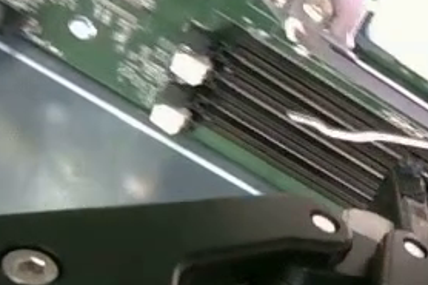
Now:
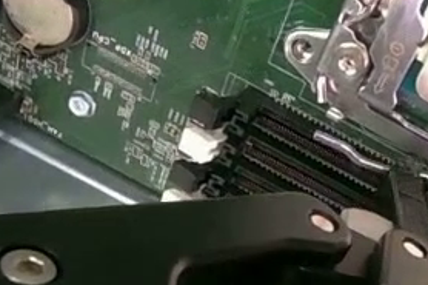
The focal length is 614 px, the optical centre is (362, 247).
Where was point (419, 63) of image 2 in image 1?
[371, 14]
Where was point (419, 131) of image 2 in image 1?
[368, 68]
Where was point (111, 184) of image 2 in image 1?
[105, 98]
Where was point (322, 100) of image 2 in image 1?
[291, 39]
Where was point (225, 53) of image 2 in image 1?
out of view
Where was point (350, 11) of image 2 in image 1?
out of view
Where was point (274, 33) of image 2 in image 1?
out of view
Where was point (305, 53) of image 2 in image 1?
out of view
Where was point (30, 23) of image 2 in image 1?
out of view
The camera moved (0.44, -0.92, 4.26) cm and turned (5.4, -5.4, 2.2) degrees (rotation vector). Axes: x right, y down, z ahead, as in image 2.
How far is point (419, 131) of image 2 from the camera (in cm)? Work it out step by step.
In image 1: (368, 68)
Lens distortion: small
Corrected for the turn = (368, 68) rotated by (-5.4, 5.4, -2.2) degrees = (420, 127)
Disparity in y = 127 - 131 = -4 px, too small to triangulate
Estimated depth: about 15.2 cm
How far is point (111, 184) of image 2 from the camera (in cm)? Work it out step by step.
In image 1: (105, 98)
Lens distortion: small
Corrected for the turn = (105, 98) rotated by (-5.4, 5.4, -2.2) degrees = (170, 170)
Disparity in x = 170 - 111 = 59 px
Pixels from centre = 170 - 362 = -192 px
Depth = (focal length * move right - pixels from centre * move ahead) / disparity = (614 * 0.44 - (-192) * 4.26) / 59 = (270.16 - (-817.92)) / 59 = 1088.08 / 59 = 18.4 cm
